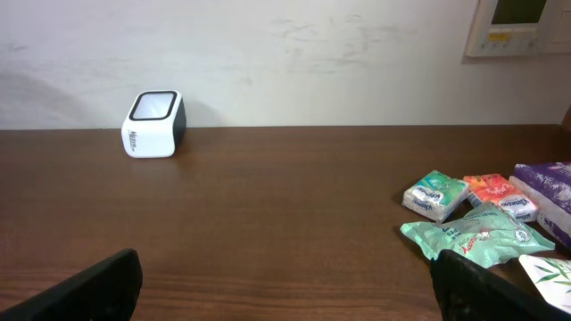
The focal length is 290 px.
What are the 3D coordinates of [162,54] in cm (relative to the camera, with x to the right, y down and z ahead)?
(-23.3, -20.3, 56.0)

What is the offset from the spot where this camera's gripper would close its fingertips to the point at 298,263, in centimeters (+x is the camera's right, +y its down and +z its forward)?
(1.7, 7.6, 21.2)

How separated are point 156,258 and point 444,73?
583 mm

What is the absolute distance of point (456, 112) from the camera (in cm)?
59.7

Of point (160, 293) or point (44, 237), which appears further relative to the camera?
point (44, 237)

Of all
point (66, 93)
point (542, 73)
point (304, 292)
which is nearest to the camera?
point (304, 292)

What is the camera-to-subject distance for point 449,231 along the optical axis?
29.7 cm

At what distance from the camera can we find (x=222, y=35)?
53.9 centimetres

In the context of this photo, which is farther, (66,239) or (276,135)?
(276,135)

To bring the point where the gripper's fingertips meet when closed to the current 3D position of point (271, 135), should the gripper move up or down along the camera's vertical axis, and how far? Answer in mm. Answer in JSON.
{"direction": "up", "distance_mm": 82}

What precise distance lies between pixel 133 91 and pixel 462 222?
61.6 cm

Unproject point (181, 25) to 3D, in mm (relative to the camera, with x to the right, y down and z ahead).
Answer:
(-188, -248, 533)

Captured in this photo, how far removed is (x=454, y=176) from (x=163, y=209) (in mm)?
429

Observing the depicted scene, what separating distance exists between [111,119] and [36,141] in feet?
0.477

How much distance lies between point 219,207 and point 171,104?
0.795ft

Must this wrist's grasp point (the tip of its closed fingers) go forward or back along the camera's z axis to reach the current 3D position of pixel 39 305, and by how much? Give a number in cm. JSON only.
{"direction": "back", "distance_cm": 3.4}

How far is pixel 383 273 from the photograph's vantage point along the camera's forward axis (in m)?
0.293

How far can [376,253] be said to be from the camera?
31.5 centimetres

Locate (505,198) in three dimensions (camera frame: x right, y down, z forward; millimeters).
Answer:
(267, 47, 344)

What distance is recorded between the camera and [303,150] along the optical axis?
20.79 inches

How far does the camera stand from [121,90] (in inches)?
23.50

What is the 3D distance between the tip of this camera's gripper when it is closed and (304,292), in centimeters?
20.4

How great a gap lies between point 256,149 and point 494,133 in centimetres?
47.7

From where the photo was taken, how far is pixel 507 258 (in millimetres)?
294

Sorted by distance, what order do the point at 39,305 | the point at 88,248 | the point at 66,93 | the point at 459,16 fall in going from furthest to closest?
the point at 66,93 > the point at 459,16 > the point at 88,248 > the point at 39,305

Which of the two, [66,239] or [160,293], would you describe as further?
[66,239]

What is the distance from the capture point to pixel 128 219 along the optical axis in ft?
1.224
